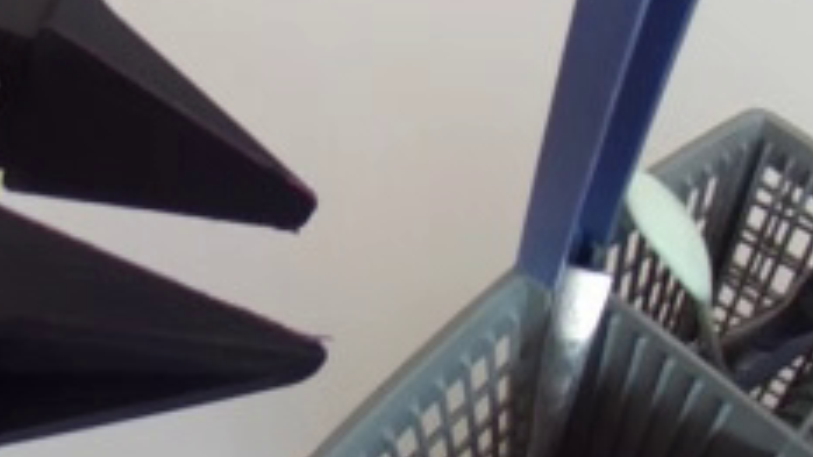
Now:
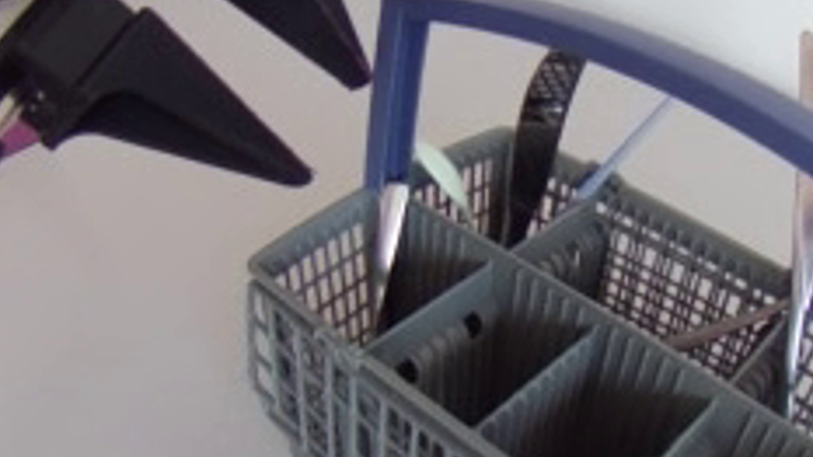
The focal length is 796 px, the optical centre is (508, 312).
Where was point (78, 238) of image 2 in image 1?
hidden
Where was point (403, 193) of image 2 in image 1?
[595, 290]
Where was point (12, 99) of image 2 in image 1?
moved
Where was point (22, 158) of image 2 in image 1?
out of view
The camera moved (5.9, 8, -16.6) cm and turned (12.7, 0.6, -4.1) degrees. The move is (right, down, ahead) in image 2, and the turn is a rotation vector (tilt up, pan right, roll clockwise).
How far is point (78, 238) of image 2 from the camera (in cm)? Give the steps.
Same point in image 1: hidden, so can't triangulate
Depth by eye ≈ 46.7 cm
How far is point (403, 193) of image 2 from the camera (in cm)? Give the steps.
Same point in image 1: (595, 290)
Lens distortion: small
Without the rotation = (595, 290) rotated by (-12.7, -0.6, 4.1) degrees = (583, 474)
Shift in y = 474 - 193 = 281 px
Pixels from centre = 474 - 312 = 162 px
Depth = (focal length · move down - pixels from centre · move ahead) / shift = (796 · 8 - 162 · (-16.6)) / 281 = (6368 - (-2689.2)) / 281 = 9057.2 / 281 = 32.2 cm
